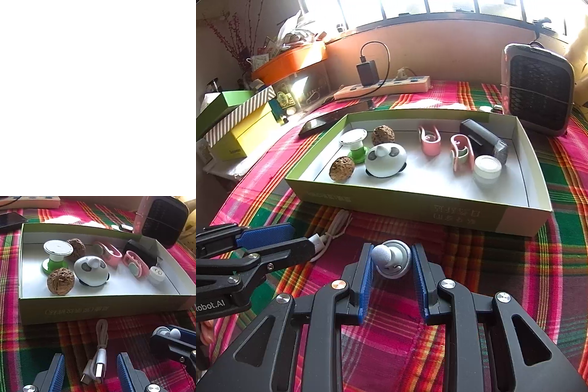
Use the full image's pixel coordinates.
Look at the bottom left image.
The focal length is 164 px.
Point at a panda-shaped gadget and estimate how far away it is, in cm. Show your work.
Pixel: (92, 270)
Edges: (84, 256), (99, 286)
Size in the image = √((99 - 84)² + (286 - 256)²) = 34 px
Actual size ≈ 4.0 cm
Distance = focal length × actual size / size in the image = 164 × 4.0 / 34 = 19.3 cm
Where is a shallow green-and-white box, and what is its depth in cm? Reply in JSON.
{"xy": [104, 308], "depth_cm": 15.3}
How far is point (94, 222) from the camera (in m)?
0.335
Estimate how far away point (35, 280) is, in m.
0.175
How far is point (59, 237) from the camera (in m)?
0.224
